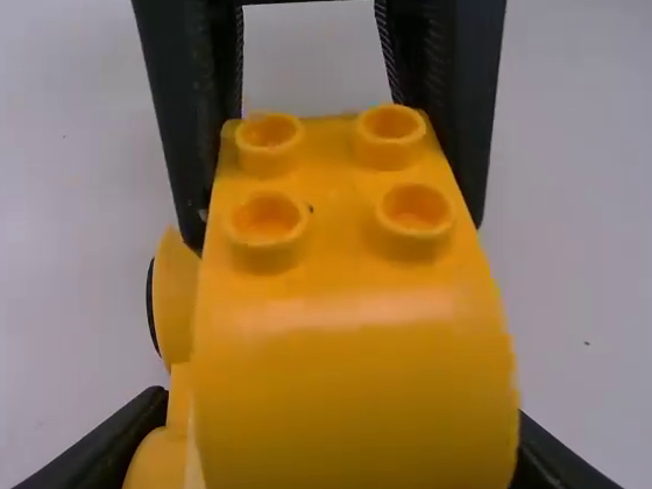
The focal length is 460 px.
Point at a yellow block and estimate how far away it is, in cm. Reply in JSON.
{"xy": [354, 381], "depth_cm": 4.4}
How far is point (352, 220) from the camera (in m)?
0.053
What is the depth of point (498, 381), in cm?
4.4
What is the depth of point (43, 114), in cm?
18.4
